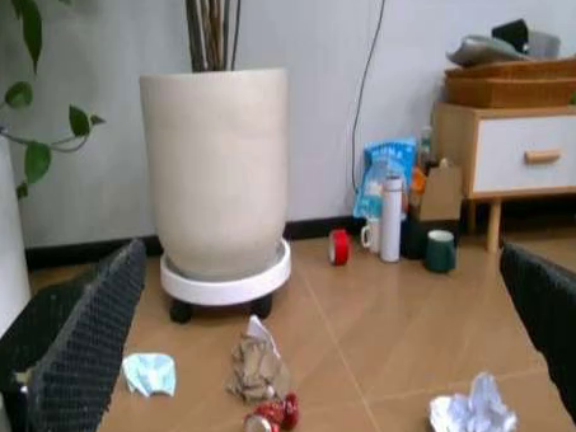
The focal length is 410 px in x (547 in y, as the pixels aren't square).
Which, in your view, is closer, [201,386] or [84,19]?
[201,386]

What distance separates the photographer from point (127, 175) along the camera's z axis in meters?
1.53

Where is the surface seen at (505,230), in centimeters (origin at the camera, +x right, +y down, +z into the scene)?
(89.3, 4.6, 169.5)

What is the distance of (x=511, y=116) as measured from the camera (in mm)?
1408

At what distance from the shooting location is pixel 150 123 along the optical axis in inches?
42.91

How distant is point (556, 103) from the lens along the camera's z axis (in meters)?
1.47

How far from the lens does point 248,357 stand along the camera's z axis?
0.91m

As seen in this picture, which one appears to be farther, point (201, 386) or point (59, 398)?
point (201, 386)

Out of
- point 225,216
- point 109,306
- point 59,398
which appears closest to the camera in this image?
point 59,398

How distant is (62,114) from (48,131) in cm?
6.8

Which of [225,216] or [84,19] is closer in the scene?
[225,216]

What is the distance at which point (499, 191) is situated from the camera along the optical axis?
144.7 cm

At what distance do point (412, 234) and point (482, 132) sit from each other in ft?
1.12

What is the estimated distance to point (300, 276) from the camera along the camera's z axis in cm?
139.1

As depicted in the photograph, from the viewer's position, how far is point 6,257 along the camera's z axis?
111.0 centimetres

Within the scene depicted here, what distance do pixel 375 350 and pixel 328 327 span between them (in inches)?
5.68

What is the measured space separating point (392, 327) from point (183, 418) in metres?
0.58

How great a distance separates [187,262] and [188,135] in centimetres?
26.3

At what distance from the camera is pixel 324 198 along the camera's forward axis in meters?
1.68

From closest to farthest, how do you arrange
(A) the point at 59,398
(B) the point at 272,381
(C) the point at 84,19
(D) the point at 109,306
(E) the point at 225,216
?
(A) the point at 59,398 → (D) the point at 109,306 → (B) the point at 272,381 → (E) the point at 225,216 → (C) the point at 84,19

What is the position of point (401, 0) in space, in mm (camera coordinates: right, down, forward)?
(429, -613, 1599)

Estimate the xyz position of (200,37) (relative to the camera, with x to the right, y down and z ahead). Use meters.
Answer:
(-0.257, -0.389, 1.207)

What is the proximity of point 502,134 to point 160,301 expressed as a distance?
3.973ft
